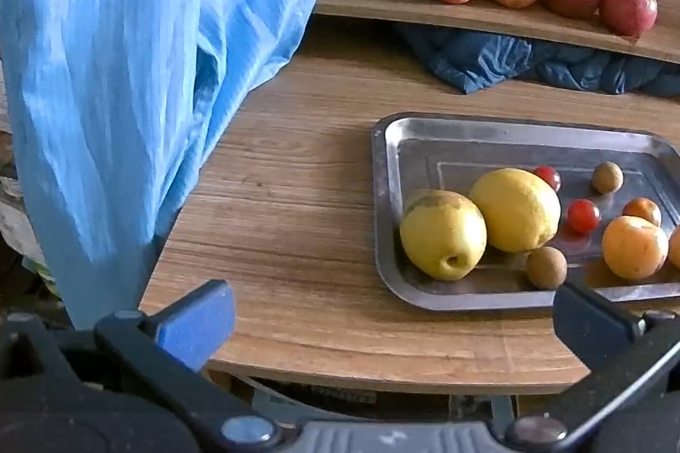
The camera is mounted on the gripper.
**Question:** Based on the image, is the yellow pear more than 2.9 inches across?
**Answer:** No.

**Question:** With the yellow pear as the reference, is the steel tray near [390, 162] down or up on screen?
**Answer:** up

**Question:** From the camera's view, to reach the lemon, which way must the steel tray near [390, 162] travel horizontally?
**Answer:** right

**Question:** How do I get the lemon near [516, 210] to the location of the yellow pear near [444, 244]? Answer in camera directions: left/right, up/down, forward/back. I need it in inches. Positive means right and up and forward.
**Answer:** [-1.9, -0.6, -1.0]

